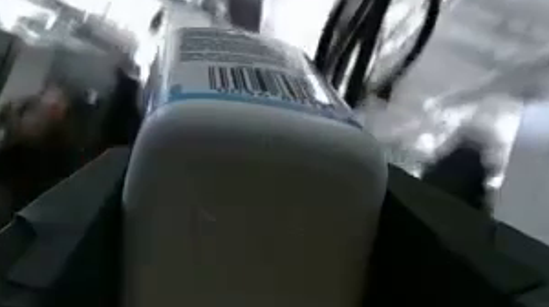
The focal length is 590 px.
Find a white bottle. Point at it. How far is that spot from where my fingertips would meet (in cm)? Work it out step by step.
Where the fingertips would meet: at (245, 175), depth ≈ 11.0 cm
White bottle: at (253, 189), depth ≈ 7.8 cm
Ahead = object depth - fingertip depth = 7.8 - 11.0 = -3.2 cm
Right of the fingertips ≈ -0.2 cm
Down from the fingertips ≈ -0.4 cm
Total distance = √(ahead² + right² + down²) = √((-3.2)² + (-0.2)² + (-0.4)²) = 3.2 cm
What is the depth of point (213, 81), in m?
0.088
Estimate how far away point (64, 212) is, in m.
0.076
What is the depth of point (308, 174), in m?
0.077
